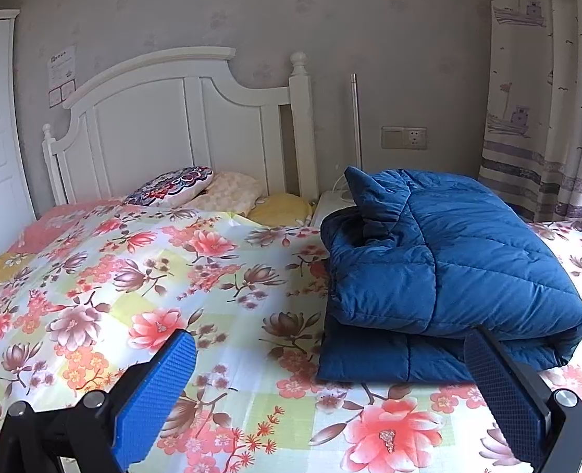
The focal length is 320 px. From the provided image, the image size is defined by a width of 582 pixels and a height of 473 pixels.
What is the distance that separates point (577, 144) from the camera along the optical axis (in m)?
0.45

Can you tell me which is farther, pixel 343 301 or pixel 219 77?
pixel 219 77

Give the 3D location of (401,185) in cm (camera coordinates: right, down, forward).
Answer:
(14.6, -6.9, 40.9)

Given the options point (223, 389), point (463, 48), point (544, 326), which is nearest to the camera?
point (544, 326)

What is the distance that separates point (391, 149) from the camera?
3.948 ft

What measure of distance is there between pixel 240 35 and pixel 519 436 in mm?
1405

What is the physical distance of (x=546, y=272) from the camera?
22.4 centimetres

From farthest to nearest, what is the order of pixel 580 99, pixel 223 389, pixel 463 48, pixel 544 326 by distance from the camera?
pixel 463 48
pixel 580 99
pixel 223 389
pixel 544 326

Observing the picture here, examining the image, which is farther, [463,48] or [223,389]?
[463,48]

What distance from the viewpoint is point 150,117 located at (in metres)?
1.30

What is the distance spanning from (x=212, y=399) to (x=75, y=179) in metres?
1.78

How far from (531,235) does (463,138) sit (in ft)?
3.37

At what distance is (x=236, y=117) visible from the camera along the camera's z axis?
4.072 feet

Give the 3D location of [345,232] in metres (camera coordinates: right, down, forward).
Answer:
(0.063, -0.005, 0.369)

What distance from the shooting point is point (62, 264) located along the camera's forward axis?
1.480 ft

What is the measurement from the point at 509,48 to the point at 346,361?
3.437ft

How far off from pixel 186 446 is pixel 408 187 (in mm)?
394

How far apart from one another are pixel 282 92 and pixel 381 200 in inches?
38.27

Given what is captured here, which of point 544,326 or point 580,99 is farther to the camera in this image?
point 580,99

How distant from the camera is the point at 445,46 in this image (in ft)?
3.21

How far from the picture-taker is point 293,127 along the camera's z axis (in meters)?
1.22

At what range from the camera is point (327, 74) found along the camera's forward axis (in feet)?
3.71

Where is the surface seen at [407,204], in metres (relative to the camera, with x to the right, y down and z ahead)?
(0.132, -0.036, 0.348)
